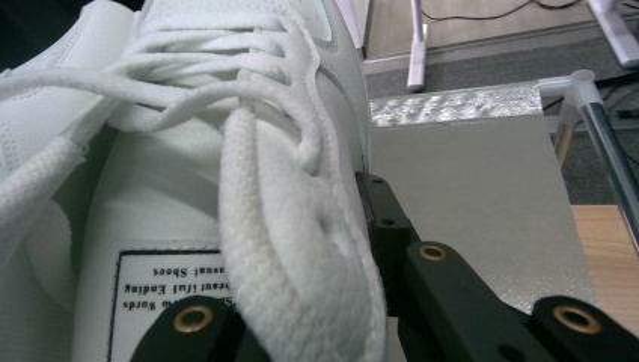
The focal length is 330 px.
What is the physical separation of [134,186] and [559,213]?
0.592 feet

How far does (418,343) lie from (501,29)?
6.007ft

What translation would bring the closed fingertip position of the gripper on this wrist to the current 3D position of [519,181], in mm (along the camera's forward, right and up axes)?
(60, 97, 6)

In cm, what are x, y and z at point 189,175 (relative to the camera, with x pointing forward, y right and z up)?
(8.8, -3.5, 0.1)

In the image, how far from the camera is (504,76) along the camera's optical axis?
133.4cm

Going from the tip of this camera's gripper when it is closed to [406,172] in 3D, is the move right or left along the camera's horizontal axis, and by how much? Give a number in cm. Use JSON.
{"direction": "right", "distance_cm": 4.4}

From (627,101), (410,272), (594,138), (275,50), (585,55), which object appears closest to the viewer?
(410,272)

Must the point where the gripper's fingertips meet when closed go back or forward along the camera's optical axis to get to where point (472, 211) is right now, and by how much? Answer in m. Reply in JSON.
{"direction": "forward", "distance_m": 0.059}

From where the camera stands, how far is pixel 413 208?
0.184 m

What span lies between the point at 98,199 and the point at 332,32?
94 mm

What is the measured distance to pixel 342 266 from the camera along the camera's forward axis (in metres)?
0.063

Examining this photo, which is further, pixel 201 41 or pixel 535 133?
pixel 535 133

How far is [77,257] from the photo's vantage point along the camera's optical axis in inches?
3.51

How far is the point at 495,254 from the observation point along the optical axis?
0.511 ft

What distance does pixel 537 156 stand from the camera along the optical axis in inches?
7.01

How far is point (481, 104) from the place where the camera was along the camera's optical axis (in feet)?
0.686

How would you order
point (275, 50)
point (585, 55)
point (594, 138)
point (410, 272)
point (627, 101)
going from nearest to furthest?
point (410, 272) < point (275, 50) < point (594, 138) < point (627, 101) < point (585, 55)

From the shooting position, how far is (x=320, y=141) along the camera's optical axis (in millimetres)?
81

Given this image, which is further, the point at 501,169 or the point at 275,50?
the point at 501,169

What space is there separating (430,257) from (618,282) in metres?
0.335

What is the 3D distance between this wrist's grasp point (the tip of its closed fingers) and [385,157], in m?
0.106

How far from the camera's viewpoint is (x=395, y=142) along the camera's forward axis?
0.216 m

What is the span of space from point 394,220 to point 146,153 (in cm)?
6.9

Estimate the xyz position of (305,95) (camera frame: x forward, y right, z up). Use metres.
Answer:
(0.089, -0.004, 0.023)

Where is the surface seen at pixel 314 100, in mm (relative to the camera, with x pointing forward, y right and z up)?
(90, -1, 22)

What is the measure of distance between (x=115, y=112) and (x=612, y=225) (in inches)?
16.57

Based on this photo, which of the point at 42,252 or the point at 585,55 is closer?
the point at 42,252
